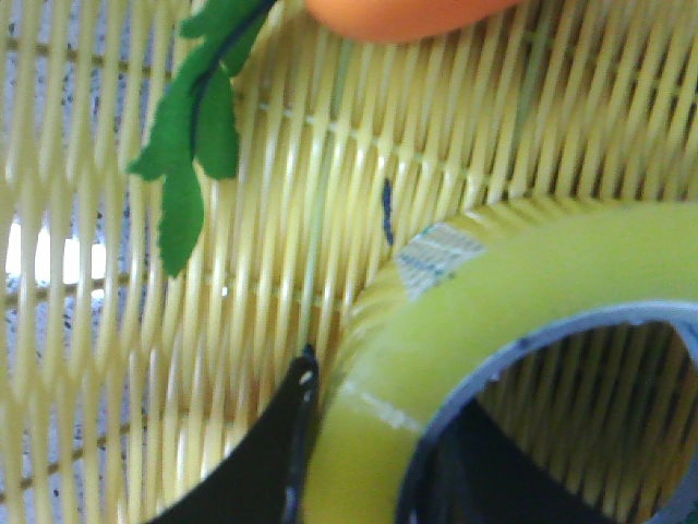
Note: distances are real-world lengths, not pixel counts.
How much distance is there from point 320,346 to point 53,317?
0.197 ft

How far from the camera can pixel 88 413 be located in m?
0.12

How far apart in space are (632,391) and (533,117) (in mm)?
75

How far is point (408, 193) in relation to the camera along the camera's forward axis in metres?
0.13

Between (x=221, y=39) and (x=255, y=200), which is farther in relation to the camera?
(x=255, y=200)

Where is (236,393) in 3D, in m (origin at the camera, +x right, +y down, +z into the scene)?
(-0.030, 0.037, 0.137)

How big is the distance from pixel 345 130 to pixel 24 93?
0.07 m

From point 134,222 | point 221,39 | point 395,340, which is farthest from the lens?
point 134,222

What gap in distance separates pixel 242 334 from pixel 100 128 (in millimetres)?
58

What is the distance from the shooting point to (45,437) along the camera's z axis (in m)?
0.12

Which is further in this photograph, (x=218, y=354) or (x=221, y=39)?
(x=218, y=354)

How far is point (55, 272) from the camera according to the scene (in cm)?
11.4

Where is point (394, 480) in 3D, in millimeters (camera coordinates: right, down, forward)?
(6, 34, 80)

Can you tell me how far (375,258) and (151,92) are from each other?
0.06 metres

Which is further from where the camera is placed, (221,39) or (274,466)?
(221,39)

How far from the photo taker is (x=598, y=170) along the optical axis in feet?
0.43

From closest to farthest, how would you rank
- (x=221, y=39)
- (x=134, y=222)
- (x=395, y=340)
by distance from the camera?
(x=395, y=340) → (x=221, y=39) → (x=134, y=222)

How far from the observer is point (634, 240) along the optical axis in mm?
74

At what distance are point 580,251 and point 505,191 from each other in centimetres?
5.9

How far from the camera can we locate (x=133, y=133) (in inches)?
4.76

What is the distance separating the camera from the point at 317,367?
131 millimetres

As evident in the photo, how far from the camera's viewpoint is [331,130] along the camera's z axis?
0.422 ft

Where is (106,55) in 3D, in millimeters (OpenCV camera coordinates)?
(-52, -41, 113)
